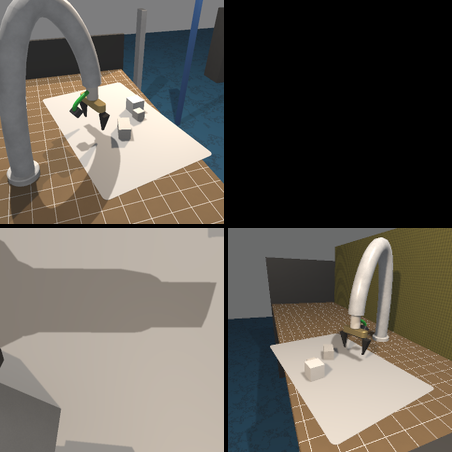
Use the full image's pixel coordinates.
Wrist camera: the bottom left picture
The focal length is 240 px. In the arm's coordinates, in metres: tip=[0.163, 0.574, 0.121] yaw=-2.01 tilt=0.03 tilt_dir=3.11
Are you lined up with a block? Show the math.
Block: at (13, 423)
Going straight down, the gripper lands at: (118, 312)
Offset right in the image ≈ -0.060 m
Offset up in the image ≈ -0.063 m
Image right, in the arm's axes = (cos(yaw), sin(yaw)) = (cos(-2.01), sin(-2.01)) = (-0.425, -0.905)
Image up, in the arm's axes = (-sin(yaw), cos(yaw)) = (0.905, -0.425)
Move = offset right × image right + offset up × image up = -0.060 × (-0.425, -0.905) + (-0.063) × (0.905, -0.425) = (-0.032, 0.081) m
Target = tip + move = (0.163, 0.574) + (-0.032, 0.081) = (0.131, 0.655) m
Length of the move = √((-0.032)² + 0.081²) = 0.087 m
Lined up (within 0.02 m)? 0.087 ≥ 0.02, so no
